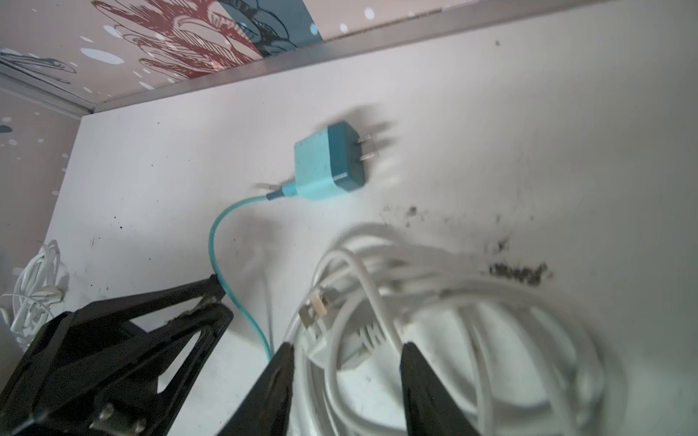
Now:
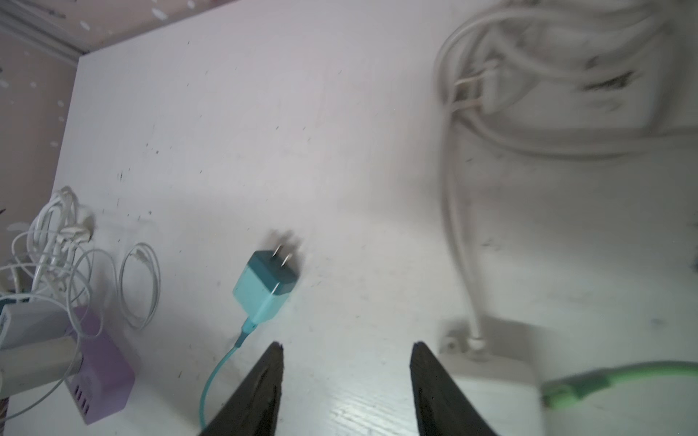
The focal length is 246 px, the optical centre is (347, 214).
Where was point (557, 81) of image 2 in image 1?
[470, 259]
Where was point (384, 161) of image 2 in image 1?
[300, 301]
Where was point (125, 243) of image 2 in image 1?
hidden
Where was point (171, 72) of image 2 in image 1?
[143, 149]
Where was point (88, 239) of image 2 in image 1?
[60, 300]
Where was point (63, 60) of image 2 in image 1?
[70, 116]
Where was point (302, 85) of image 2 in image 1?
[240, 193]
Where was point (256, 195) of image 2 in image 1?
hidden
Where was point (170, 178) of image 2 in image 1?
[128, 258]
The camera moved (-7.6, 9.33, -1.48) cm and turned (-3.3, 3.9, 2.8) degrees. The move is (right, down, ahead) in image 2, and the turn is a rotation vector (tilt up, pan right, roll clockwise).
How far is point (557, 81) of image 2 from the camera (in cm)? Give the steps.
In image 1: (470, 259)
Lens distortion: small, but non-square pixels can throw off triangulation
Estimated depth ≈ 15.9 cm
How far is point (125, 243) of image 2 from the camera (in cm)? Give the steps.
In image 1: hidden, so can't triangulate
Estimated depth ≈ 34.0 cm
